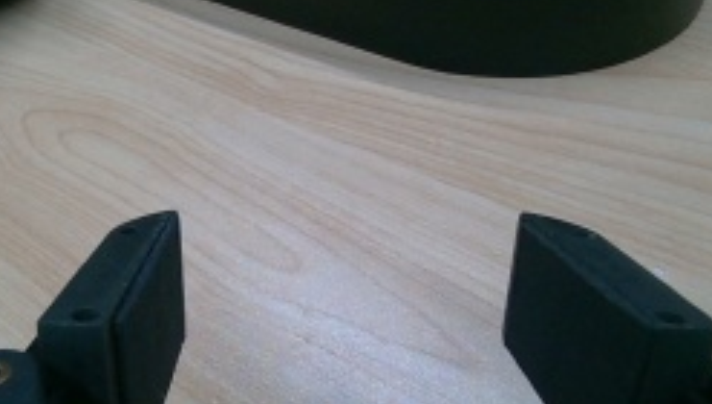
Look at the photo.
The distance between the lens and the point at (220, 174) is 7.3 inches.
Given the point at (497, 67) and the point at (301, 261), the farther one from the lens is the point at (497, 67).
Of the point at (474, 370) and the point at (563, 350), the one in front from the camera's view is the point at (563, 350).
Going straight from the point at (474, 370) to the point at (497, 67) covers 4.5 inches.
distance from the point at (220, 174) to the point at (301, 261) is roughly 1.7 inches
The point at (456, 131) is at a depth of 7.8 inches.
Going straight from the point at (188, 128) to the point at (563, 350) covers 5.9 inches.
